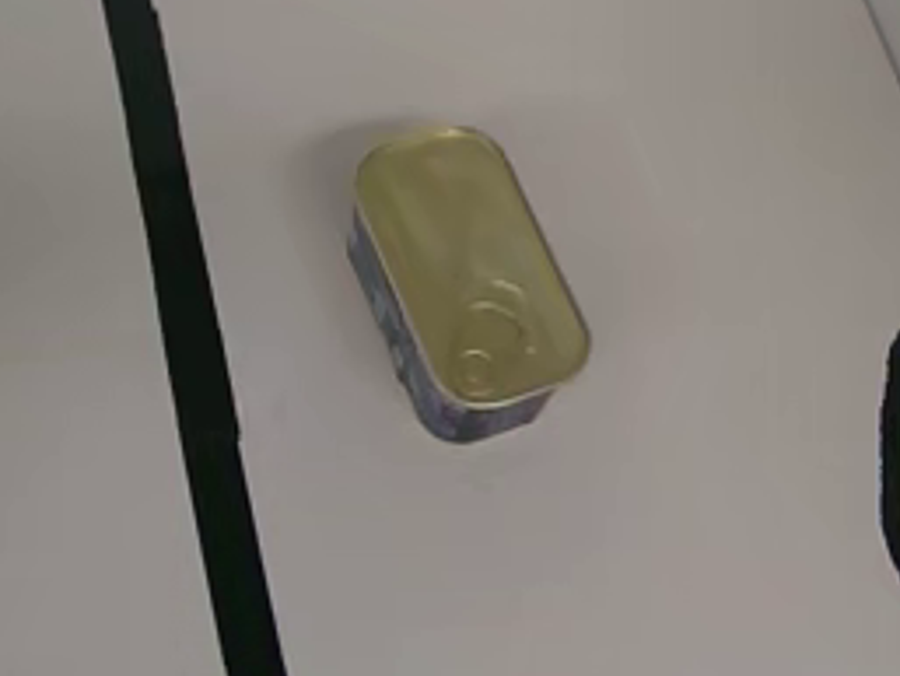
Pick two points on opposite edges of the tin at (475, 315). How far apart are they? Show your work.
Physical size ~ 10.6 cm
Opposite edges: (393, 138), (525, 421)
Apparent size = sqrt((525 - 393)**2 + (421 - 138)**2) = 312 px
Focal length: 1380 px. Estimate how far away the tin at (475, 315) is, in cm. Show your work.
Depth = focal length * physical size / apparent size = 1380 * 10.6 / 312 = 46.9 cm
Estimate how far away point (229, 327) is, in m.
0.482
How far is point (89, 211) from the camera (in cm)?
49.0
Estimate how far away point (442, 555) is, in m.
0.462
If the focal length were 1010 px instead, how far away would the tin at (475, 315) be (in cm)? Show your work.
Depth = focal length * physical size / apparent size = 1010 * 10.6 / 312 = 34.3 cm
